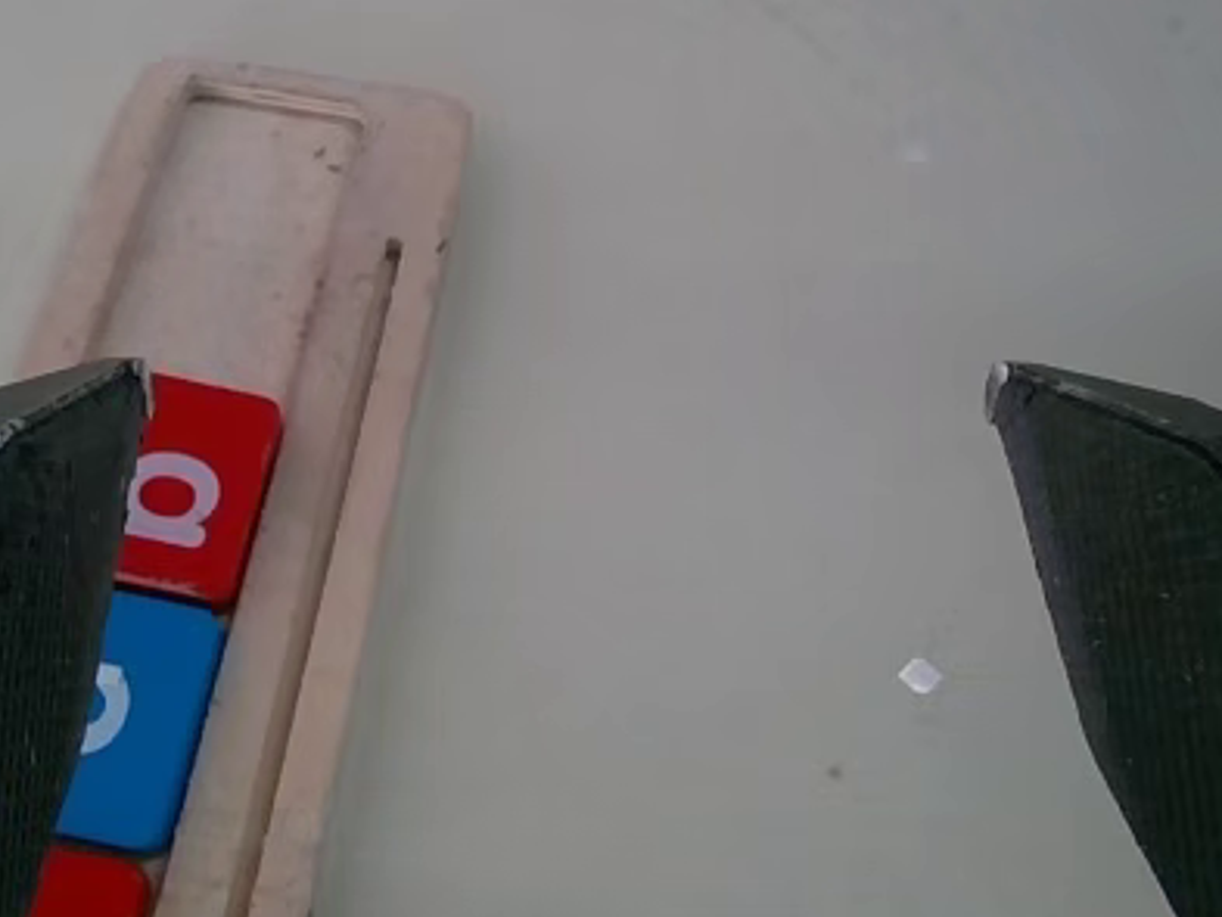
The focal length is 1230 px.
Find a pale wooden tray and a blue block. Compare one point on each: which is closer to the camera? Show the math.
Pale wooden tray: pixel (262, 225), depth ≈ 20.1 cm
Blue block: pixel (160, 645), depth ≈ 16.6 cm
Compare the depths: 16.6 < 20.1
Closer: blue block
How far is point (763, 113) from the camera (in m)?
0.224
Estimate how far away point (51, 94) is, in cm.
21.7
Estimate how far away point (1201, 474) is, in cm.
7.5
